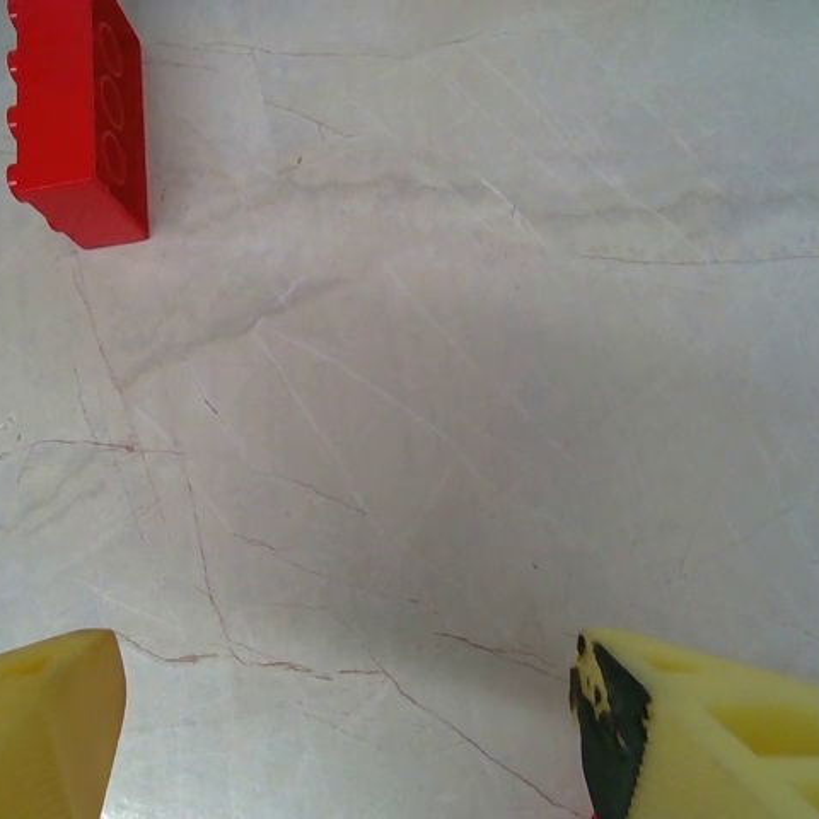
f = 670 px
Query: Measure how far the red lego near (77, 111) is from the gripper's fingertips.
Result: 13.7 centimetres.
